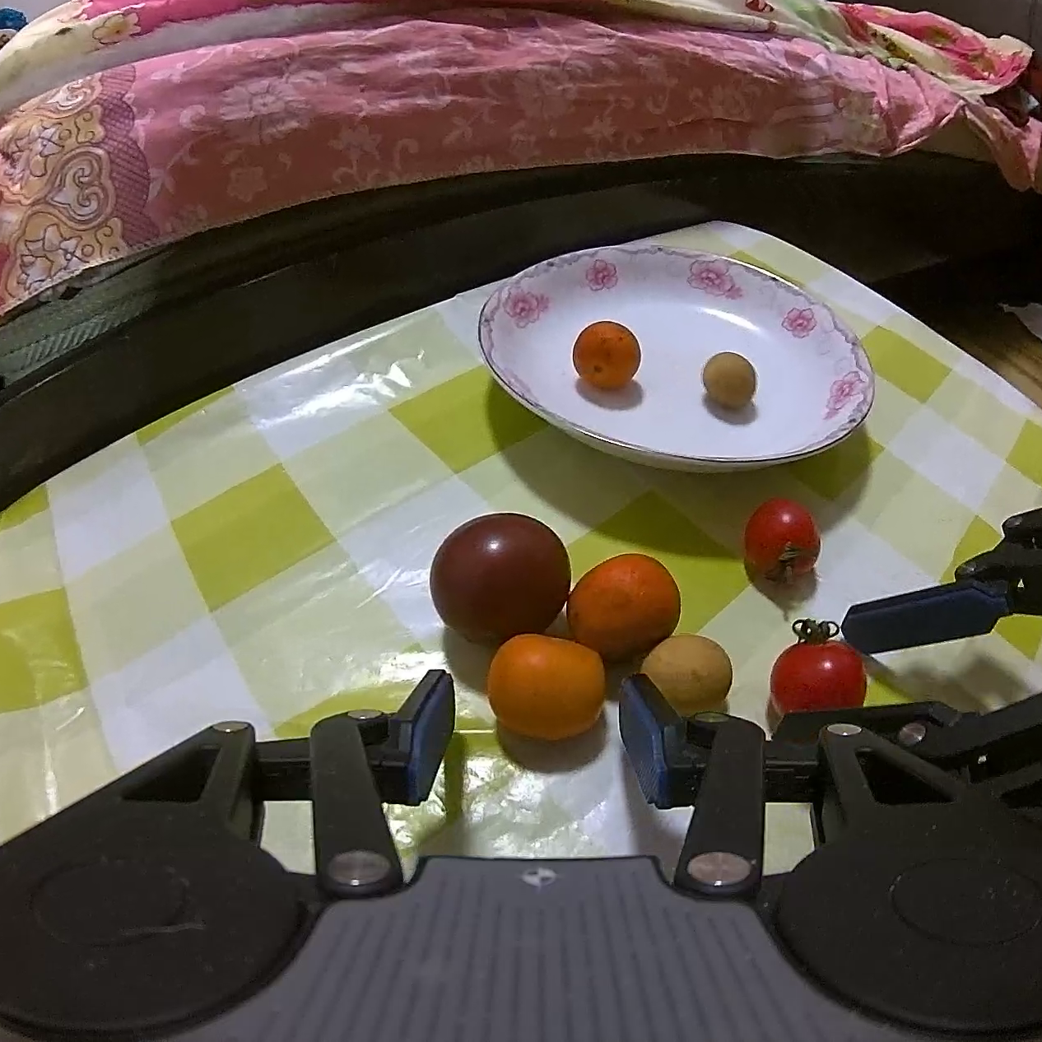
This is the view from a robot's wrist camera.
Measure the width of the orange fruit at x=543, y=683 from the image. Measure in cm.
3.3cm.
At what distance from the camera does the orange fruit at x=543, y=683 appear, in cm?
15.8cm.
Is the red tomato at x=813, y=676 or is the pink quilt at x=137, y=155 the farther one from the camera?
The pink quilt.
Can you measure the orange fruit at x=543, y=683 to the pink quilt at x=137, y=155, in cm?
29.4cm.
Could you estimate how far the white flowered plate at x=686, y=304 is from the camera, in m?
0.312m.
